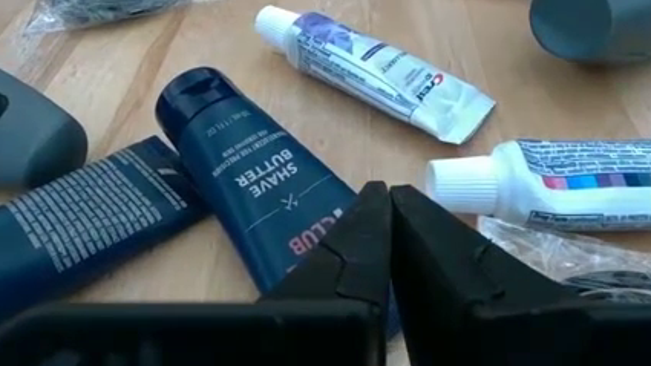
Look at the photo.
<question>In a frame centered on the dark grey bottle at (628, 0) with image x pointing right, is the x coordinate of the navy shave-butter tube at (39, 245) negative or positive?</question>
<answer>Negative</answer>
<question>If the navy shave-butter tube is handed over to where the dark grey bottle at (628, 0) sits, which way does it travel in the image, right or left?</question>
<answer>Right</answer>
